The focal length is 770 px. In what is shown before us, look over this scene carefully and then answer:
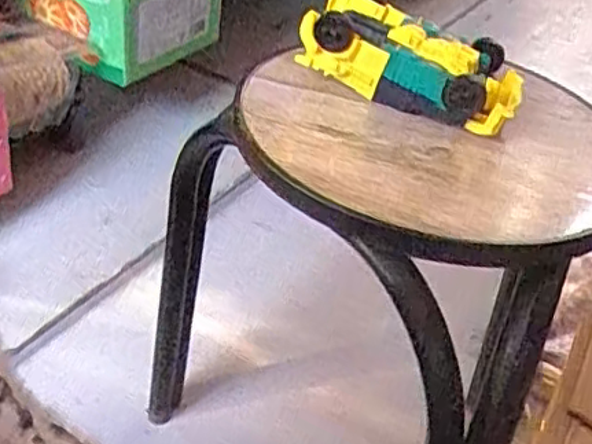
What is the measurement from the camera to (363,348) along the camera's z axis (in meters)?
0.972

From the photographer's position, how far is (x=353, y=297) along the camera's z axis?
39.78 inches

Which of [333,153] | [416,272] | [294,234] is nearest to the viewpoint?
[416,272]

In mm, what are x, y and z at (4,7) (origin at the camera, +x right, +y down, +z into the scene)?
(-426, -313, 1108)

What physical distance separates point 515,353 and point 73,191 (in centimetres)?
84.5

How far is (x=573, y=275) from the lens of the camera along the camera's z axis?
94.3 centimetres

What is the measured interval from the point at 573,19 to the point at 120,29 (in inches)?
49.58

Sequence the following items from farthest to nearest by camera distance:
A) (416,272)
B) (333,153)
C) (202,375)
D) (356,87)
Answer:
(202,375) → (356,87) → (333,153) → (416,272)

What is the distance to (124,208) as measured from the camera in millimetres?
1143

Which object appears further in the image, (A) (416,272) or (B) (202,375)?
(B) (202,375)

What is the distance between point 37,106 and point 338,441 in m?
0.639

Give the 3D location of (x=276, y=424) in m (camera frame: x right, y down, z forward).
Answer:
(-0.022, 0.228, 0.871)

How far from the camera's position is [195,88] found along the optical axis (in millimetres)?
1379

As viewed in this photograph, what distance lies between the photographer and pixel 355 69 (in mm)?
535

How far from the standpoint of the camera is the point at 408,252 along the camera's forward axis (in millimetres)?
441

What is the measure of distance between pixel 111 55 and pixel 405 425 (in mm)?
682

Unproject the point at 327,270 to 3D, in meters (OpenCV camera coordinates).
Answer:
(0.043, 0.065, 1.039)

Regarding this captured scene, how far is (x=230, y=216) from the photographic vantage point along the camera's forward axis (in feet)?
3.726

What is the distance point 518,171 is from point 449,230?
0.090m

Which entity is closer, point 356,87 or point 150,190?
point 356,87

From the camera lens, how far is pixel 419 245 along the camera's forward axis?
43.6cm

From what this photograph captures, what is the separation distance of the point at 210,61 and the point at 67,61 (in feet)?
1.010

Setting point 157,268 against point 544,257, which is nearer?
point 544,257
